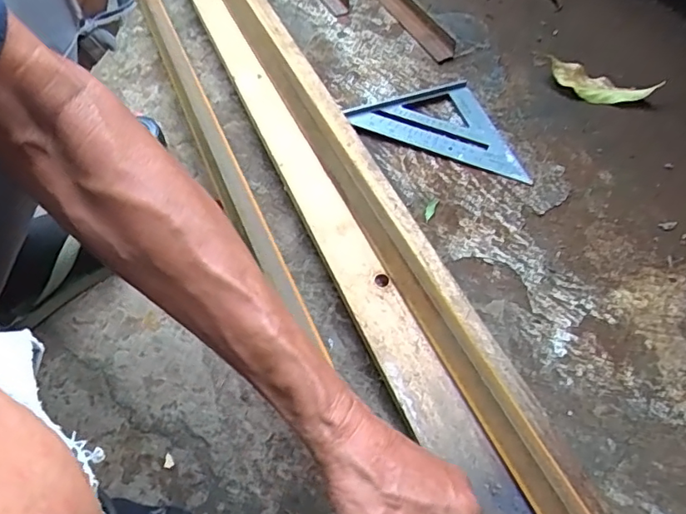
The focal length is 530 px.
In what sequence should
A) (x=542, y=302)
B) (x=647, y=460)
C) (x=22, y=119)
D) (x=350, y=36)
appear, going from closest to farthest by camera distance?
(x=22, y=119) → (x=647, y=460) → (x=542, y=302) → (x=350, y=36)

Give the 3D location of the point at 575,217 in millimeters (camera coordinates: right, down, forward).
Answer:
(259, -44, 588)

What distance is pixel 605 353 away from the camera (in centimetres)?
49.2

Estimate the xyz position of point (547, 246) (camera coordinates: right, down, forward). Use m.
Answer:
(0.219, -0.011, 0.566)

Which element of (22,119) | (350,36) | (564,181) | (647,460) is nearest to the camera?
(22,119)

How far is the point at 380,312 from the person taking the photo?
19.21 inches

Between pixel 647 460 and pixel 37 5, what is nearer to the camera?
pixel 37 5

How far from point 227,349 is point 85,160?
0.13m

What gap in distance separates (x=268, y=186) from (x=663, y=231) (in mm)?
444

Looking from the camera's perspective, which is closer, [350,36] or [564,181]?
[564,181]

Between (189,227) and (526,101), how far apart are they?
0.56 m

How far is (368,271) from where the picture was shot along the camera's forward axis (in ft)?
1.69

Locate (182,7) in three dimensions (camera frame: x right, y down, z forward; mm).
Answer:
(-258, -402, 848)

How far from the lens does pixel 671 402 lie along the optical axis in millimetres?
463

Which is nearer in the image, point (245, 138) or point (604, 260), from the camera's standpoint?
point (604, 260)

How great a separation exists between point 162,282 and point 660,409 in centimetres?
42.8

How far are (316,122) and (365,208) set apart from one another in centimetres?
14.4

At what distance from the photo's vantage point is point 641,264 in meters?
0.55

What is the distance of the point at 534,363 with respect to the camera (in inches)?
19.42

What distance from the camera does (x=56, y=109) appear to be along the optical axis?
26.8 cm

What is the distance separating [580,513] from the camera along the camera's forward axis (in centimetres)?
36.8

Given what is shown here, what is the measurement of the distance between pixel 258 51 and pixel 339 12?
0.18 m

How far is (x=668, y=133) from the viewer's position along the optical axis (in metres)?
0.66
